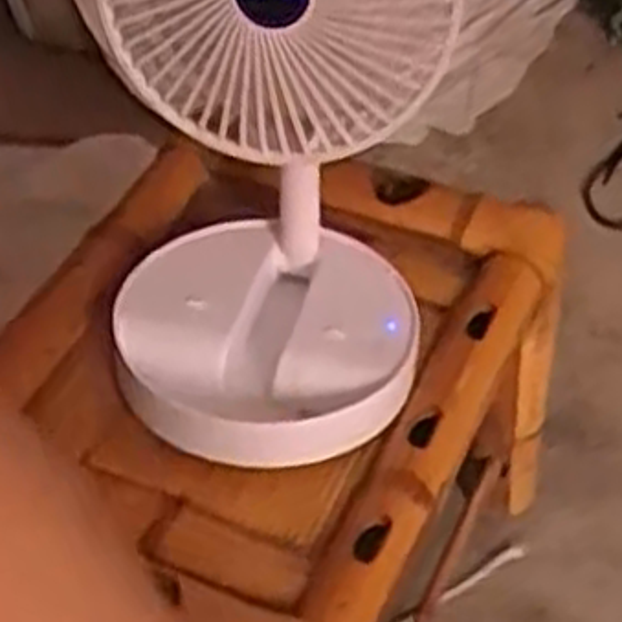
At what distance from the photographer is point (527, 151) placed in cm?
123.0

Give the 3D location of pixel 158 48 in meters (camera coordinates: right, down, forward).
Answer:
(-0.069, -0.119, 0.583)

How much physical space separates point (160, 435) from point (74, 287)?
115 mm

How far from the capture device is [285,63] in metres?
0.575

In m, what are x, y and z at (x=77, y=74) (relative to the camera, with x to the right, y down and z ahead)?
(-0.233, -0.237, 1.283)

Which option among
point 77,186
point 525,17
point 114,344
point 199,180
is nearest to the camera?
point 114,344

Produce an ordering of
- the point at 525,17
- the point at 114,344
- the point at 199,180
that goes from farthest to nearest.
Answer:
the point at 525,17
the point at 199,180
the point at 114,344

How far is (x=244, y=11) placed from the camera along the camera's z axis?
0.551 m

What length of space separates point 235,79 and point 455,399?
211 millimetres

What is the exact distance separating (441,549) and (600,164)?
0.514 meters

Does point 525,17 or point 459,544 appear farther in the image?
point 525,17

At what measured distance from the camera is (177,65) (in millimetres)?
580

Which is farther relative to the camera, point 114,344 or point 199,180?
point 199,180

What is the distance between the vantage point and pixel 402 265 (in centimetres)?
76.0

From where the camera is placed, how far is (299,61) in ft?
1.884

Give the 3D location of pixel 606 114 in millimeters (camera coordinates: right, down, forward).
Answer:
(289, -192, 1259)

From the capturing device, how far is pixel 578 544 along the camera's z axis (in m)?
0.925

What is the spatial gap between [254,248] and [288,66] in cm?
17.3

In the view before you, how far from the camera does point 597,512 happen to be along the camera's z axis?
0.940 metres

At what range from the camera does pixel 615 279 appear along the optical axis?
1099mm

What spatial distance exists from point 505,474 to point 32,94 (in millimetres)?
667

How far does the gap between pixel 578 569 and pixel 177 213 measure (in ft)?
1.258

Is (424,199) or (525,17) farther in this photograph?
(525,17)
